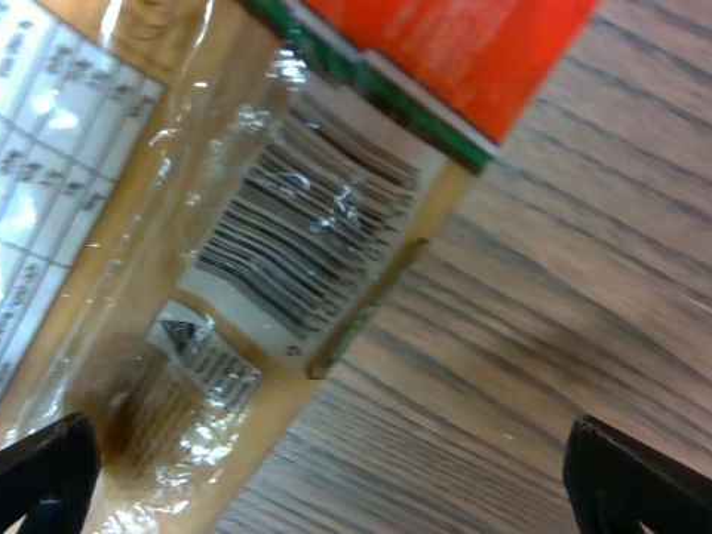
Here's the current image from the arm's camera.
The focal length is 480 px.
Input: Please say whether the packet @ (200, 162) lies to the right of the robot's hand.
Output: No.
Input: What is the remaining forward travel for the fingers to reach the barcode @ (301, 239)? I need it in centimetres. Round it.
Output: 2 centimetres.
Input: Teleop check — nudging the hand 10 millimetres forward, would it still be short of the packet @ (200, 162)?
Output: Yes.
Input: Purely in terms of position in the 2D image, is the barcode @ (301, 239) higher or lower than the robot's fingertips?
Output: Higher.
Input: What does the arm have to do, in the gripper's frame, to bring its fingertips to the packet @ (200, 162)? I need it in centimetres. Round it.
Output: 2 centimetres left / 5 centimetres up / 2 centimetres forward.
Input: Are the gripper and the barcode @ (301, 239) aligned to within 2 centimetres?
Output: No.
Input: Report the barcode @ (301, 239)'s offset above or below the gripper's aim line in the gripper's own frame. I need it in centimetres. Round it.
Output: 4 centimetres up.
